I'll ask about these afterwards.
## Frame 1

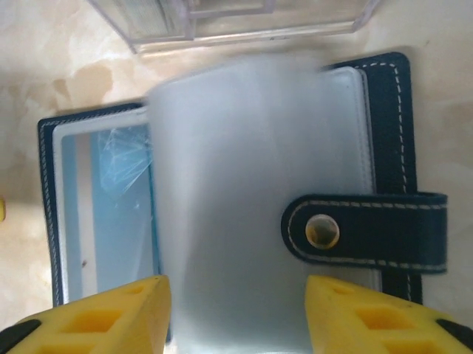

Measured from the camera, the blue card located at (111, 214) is 120 millimeters away.
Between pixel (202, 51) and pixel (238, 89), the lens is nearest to pixel (238, 89).
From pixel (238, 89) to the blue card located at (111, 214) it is 73 millimeters.
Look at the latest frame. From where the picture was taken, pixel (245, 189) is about 93 millimeters away.
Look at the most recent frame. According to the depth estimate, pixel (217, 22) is 113 millimeters from the camera.
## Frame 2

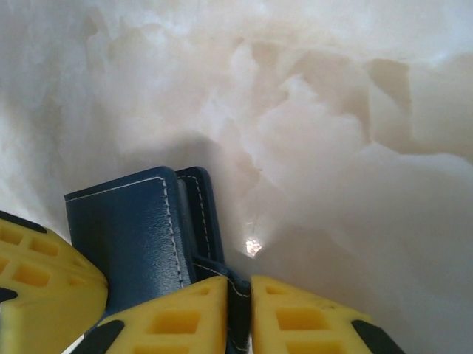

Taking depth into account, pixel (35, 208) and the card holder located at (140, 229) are 117 millimeters apart.
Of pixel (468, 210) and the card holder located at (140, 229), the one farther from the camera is the card holder located at (140, 229).
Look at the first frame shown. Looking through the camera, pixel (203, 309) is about 100 millimeters away.
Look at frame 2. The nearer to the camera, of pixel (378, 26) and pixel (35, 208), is pixel (378, 26).
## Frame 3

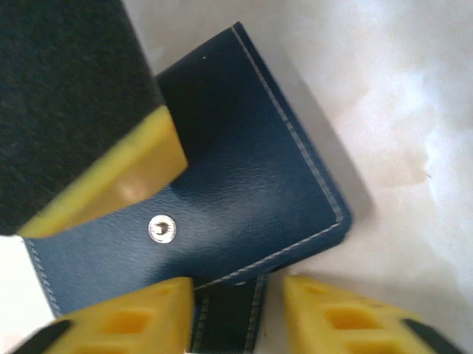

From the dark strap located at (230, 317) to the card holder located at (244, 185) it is 42 millimeters.
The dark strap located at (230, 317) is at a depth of 91 millimeters.
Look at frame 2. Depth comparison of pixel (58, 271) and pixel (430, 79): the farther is pixel (58, 271).
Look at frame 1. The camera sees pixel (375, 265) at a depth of 81 millimeters.
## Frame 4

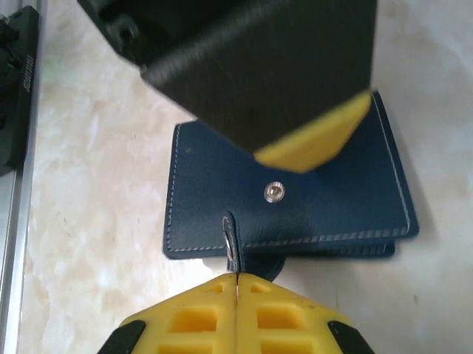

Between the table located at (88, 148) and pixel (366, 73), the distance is 192 millimeters.
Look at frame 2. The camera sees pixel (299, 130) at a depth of 85 millimeters.
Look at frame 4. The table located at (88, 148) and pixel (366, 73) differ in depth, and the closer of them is pixel (366, 73).
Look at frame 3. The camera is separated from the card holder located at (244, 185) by 86 millimeters.
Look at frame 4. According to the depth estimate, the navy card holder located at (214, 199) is 136 millimeters from the camera.
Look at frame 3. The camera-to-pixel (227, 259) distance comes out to 87 millimeters.
